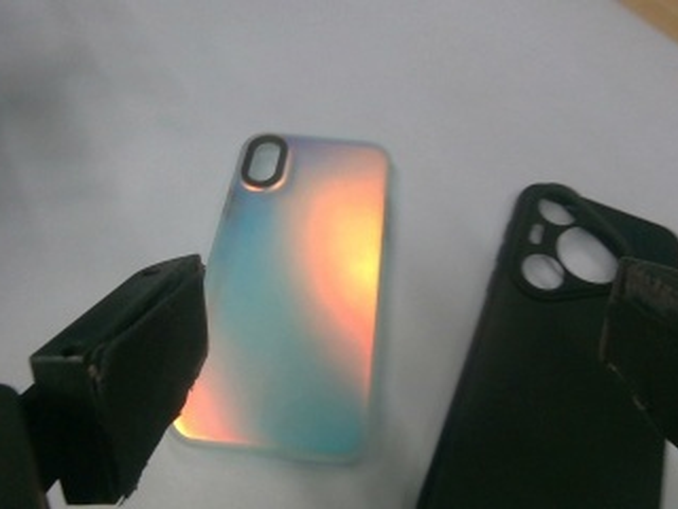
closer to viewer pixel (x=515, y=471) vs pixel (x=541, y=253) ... Pixel (x=515, y=471)
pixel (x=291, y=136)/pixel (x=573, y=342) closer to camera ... Pixel (x=573, y=342)
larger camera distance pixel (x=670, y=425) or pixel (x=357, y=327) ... Pixel (x=357, y=327)
